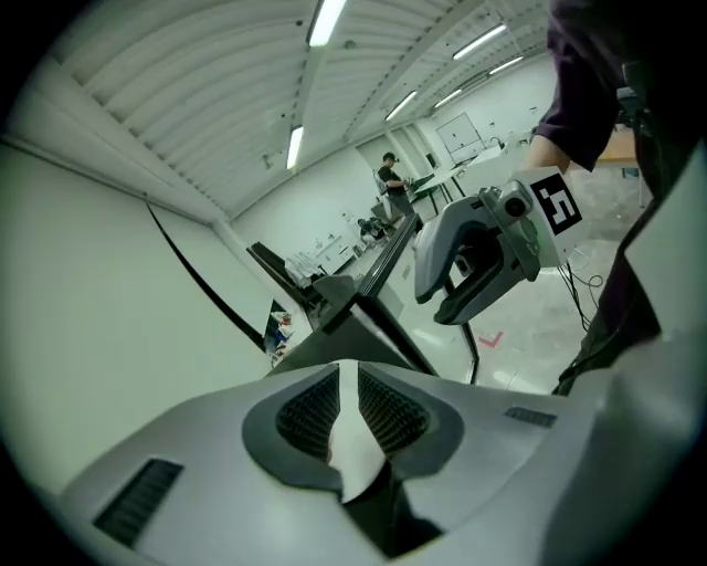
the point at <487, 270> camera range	12.7 cm
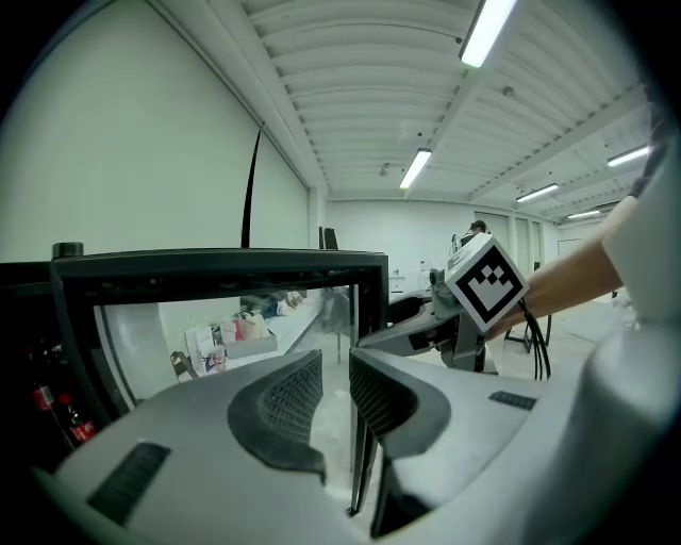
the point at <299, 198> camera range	263.6 cm
